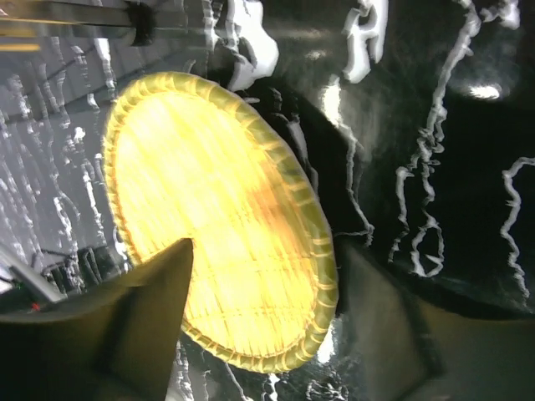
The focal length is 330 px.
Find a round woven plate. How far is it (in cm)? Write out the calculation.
Location: (197, 169)
Edges: (148, 76), (293, 368)
Size in pixels = √((293 − 148)² + (368 − 76)²) = 326 px
Actual size ≈ 16.4 cm
Depth = focal length × actual size / size in pixels = 330 × 16.4 / 326 = 16.6 cm
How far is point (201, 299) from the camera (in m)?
0.221
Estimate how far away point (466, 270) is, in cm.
12.3
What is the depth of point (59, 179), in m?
0.348
